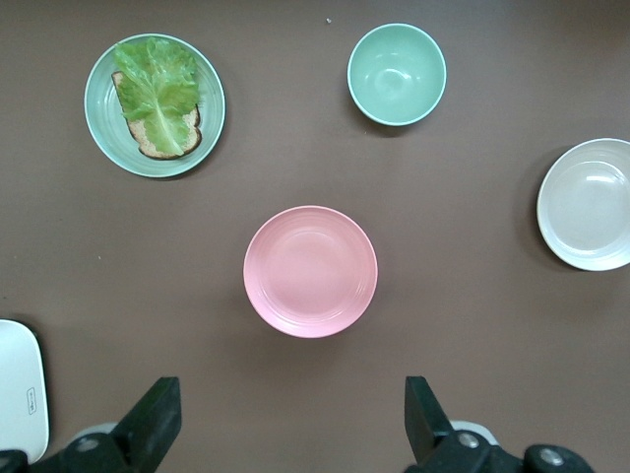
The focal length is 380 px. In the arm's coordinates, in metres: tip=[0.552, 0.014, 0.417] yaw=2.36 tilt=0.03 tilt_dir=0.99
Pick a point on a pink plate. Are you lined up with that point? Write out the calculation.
Pink plate: at (309, 271)
Spot straight below the gripper: (310, 248)
Gap right in the picture: about -0.002 m
Gap up in the picture: about -0.034 m
Picture right, in the arm's axes = (cos(yaw), sin(yaw)) = (cos(2.36), sin(2.36)) = (-0.710, 0.704)
Picture up, in the arm's axes = (-sin(yaw), cos(yaw)) = (-0.704, -0.710)
Move = gap right * picture right + gap up * picture up = -0.002 * (-0.710, 0.704) + (-0.034) * (-0.704, -0.710) = (0.025, 0.023) m
Target = tip + move = (0.552, 0.014) + (0.025, 0.023) = (0.577, 0.037) m
Distance to move = sqrt(0.025^2 + 0.023^2) = 0.034 m
Lined up (within 0.02 m)? 0.034 >= 0.02, so no
